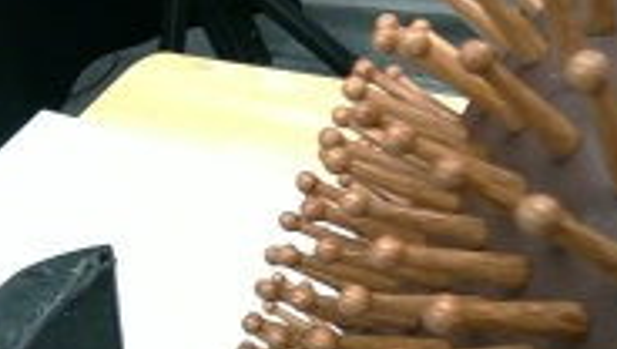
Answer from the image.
Operator: Compute the depth of point (28, 52) in camera coordinates. (Unit: feet) Use a full sentence.
Robot: From where the picture was taken, point (28, 52) is about 4.6 ft away.
Operator: distance from camera to point (279, 98) in feet? Use a full sentence.
Robot: The range from the camera to point (279, 98) is 1.6 ft.
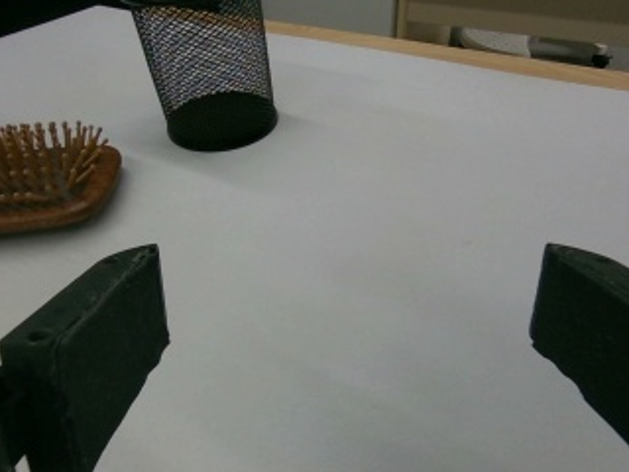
Operator: Compute the depth of point (441, 134) in camera coordinates. (Unit: feet) Use a full sentence.
Robot: From where the picture was taken, point (441, 134) is about 1.0 ft away.
Operator: distance from camera to point (616, 26) in feet? Use a full sentence.
Robot: The range from the camera to point (616, 26) is 3.7 ft.
